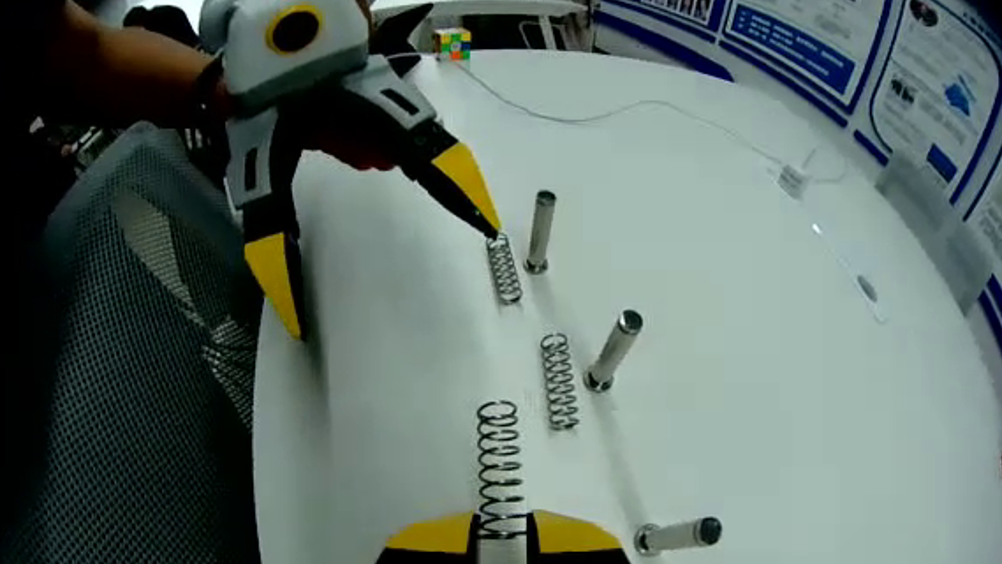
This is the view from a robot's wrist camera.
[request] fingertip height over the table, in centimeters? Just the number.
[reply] 4.4
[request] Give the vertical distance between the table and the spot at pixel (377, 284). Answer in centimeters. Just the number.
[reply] 0.0
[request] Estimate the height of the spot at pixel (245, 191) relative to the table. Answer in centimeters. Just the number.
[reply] 10.3
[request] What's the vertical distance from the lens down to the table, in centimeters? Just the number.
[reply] 18.2
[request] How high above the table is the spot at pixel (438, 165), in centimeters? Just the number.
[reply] 9.3
